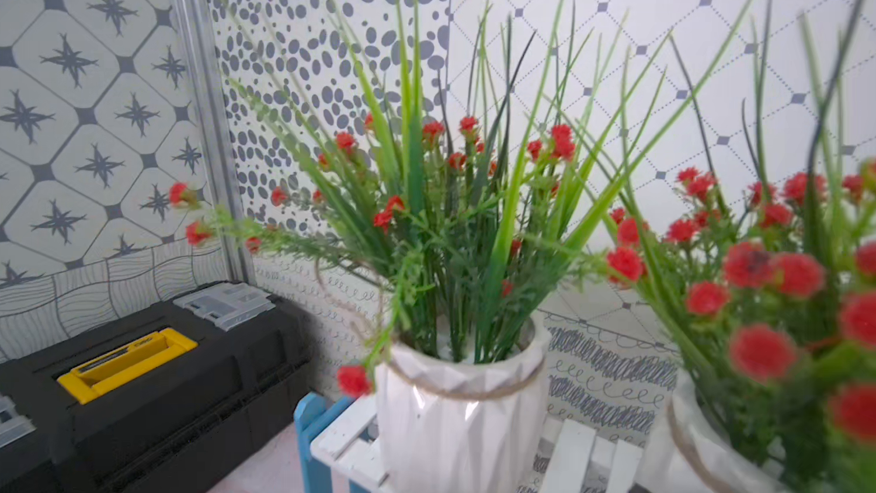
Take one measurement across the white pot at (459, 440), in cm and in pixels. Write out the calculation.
True span ≈ 8.6 cm
Edge pixels: (381, 443), (546, 408)
Span in the image = √((546 - 381)² + (443 - 408)²) = 169 px
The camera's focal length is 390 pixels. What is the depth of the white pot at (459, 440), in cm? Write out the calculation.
Distance = focal length × true span / span in the image = 390 × 8.6 / 169 = 19.8 cm
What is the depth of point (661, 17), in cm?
28.7
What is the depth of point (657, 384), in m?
0.373
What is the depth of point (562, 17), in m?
0.319
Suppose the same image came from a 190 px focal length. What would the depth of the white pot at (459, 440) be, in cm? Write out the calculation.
Distance = focal length × true span / span in the image = 190 × 8.6 / 169 = 9.7 cm
